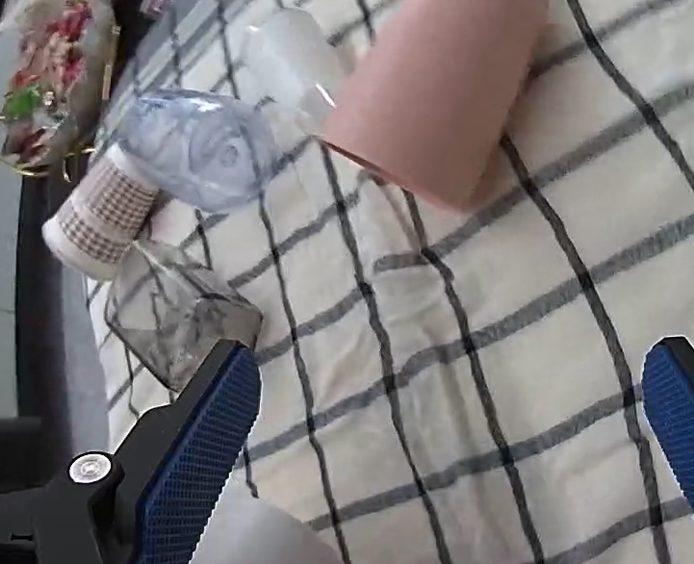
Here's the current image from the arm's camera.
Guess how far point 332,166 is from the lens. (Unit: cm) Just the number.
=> 32.9
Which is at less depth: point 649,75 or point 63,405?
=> point 649,75
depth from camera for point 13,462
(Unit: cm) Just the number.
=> 12.9
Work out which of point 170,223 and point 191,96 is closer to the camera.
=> point 191,96
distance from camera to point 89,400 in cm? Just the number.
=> 151.3
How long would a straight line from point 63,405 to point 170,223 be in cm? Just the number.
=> 146.3
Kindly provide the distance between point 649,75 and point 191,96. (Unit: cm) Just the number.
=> 25.7
